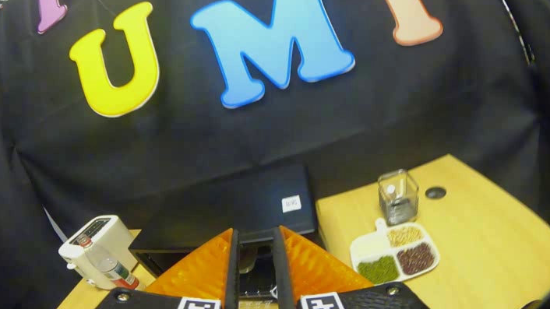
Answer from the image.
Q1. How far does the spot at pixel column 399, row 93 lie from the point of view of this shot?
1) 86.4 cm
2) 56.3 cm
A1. 2) 56.3 cm

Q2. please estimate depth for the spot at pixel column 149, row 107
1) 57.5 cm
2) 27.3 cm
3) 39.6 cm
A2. 1) 57.5 cm

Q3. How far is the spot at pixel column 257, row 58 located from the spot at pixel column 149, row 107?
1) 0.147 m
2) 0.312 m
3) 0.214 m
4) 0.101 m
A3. 2) 0.312 m

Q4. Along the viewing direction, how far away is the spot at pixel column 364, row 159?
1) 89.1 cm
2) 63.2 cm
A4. 2) 63.2 cm

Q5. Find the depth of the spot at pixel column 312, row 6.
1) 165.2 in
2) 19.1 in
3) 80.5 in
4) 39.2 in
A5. 2) 19.1 in

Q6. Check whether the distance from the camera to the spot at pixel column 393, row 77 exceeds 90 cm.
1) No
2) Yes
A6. 1) No

